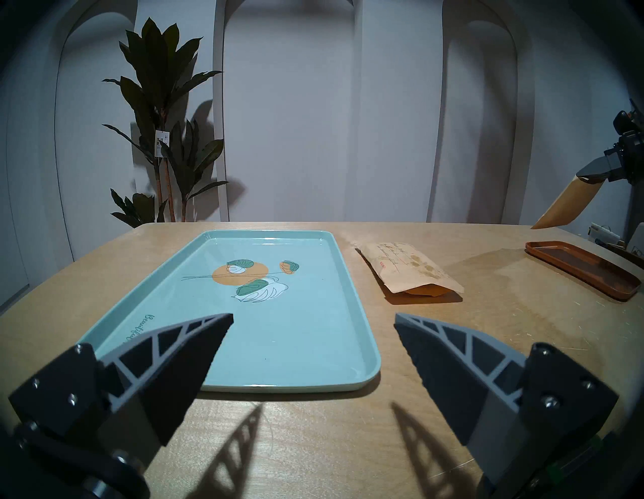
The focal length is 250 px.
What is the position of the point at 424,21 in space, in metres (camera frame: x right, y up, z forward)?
(0.629, 1.333, 1.173)

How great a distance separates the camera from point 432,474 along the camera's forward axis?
105 mm

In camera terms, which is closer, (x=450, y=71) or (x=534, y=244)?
(x=534, y=244)

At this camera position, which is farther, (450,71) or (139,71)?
(450,71)

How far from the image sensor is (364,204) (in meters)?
1.524

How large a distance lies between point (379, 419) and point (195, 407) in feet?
0.383

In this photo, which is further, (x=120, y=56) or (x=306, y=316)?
(x=120, y=56)

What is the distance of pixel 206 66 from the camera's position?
114.5 cm

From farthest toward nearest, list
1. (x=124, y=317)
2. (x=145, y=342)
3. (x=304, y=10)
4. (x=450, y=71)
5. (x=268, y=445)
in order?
(x=450, y=71)
(x=304, y=10)
(x=124, y=317)
(x=268, y=445)
(x=145, y=342)

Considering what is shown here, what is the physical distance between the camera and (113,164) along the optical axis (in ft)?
4.593

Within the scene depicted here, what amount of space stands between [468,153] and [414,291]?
1.854 metres

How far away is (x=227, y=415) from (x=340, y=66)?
1.747 metres

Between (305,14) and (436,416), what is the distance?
1897 mm

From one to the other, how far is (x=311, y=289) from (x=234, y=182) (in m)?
1.458

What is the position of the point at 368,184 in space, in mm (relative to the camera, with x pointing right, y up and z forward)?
(314, 391, 1485)

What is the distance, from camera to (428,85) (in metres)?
1.309

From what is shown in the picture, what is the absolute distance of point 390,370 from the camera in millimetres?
178

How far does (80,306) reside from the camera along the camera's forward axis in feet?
0.746

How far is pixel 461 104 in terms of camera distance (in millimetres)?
1544

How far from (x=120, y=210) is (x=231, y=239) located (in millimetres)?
1600

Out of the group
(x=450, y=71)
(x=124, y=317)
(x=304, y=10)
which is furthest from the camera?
(x=450, y=71)

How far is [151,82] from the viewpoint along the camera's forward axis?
0.896 m

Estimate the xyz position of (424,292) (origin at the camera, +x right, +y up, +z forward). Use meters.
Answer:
(0.121, -0.051, 0.273)
